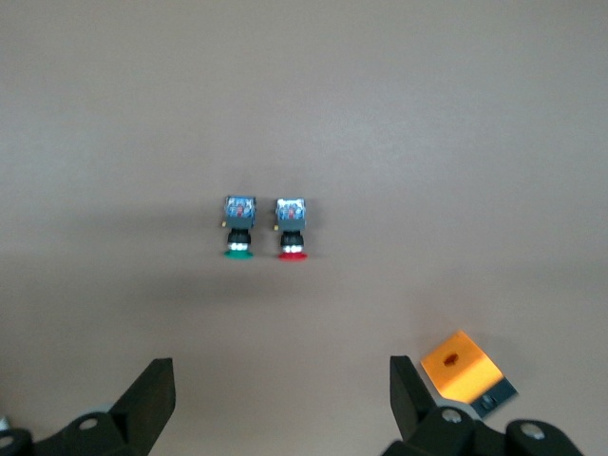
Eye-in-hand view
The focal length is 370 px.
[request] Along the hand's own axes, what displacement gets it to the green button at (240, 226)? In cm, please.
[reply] left by 6.6 centimeters; up by 3.0 centimeters; forward by 29.2 centimeters
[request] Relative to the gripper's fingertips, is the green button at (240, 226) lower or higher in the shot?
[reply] higher
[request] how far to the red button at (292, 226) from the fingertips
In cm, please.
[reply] 29.2 centimeters
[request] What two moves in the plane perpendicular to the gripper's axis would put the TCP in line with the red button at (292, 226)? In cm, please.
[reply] left by 0.4 centimeters; up by 3.0 centimeters
